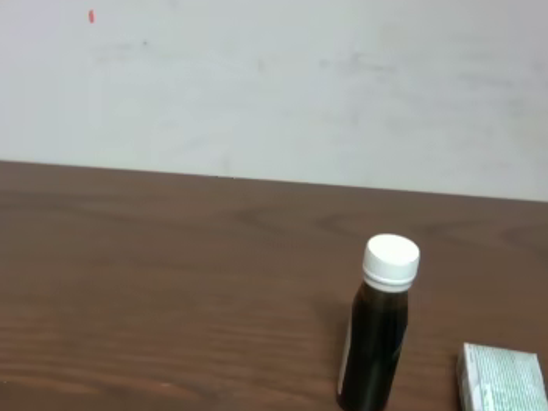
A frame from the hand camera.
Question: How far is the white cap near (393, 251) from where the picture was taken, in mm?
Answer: 271 millimetres

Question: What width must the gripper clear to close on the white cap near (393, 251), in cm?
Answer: 2.7 centimetres

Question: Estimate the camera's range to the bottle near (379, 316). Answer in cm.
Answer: 28.1 centimetres

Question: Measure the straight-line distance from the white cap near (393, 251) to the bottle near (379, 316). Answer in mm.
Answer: 38 millimetres

